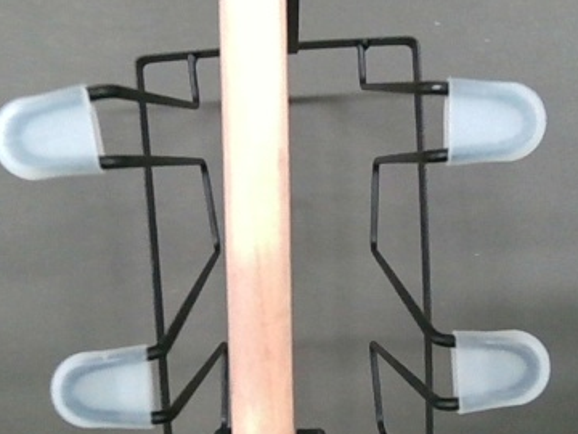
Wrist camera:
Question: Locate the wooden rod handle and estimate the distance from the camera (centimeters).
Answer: <257, 187>, 13 cm

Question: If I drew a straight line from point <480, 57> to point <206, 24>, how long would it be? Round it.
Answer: 16 cm

